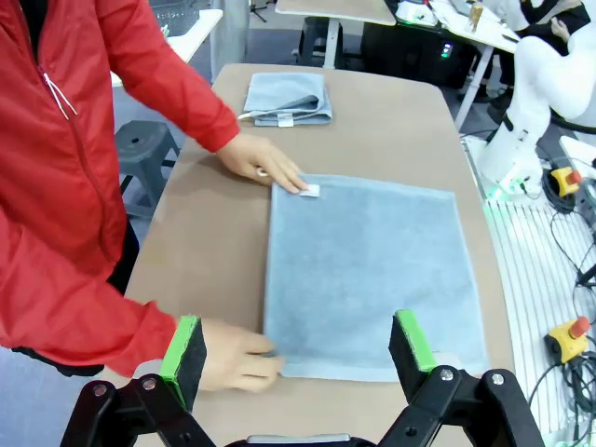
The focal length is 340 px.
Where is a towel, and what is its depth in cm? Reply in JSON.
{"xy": [284, 100], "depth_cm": 70.8}
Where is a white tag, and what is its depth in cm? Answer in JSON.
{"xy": [284, 118], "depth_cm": 69.3}
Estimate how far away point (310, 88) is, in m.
0.73
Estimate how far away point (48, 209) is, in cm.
33.0
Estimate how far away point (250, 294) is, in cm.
47.4
